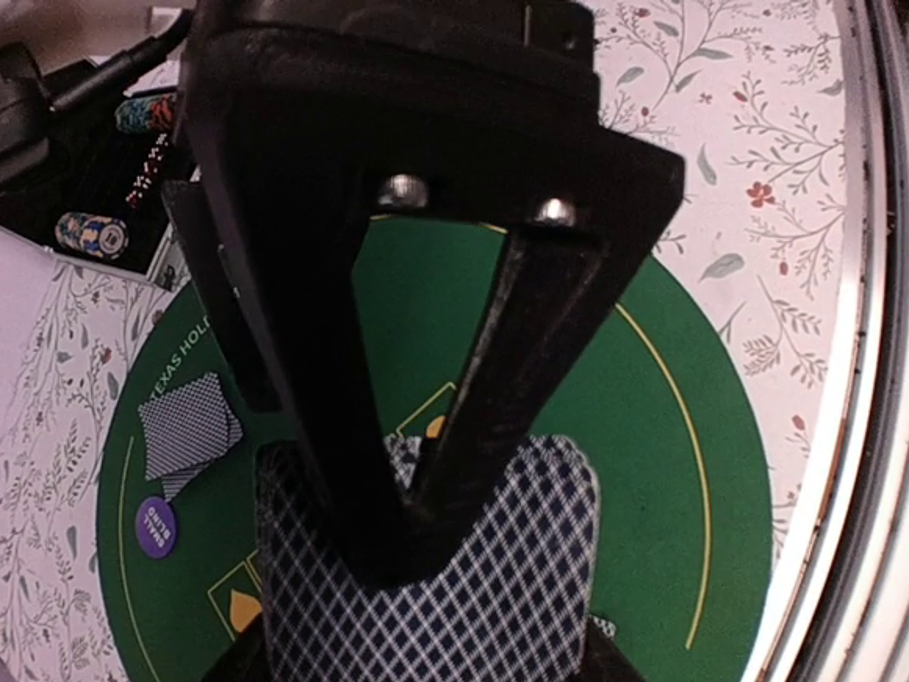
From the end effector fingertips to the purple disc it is 33.7 cm.
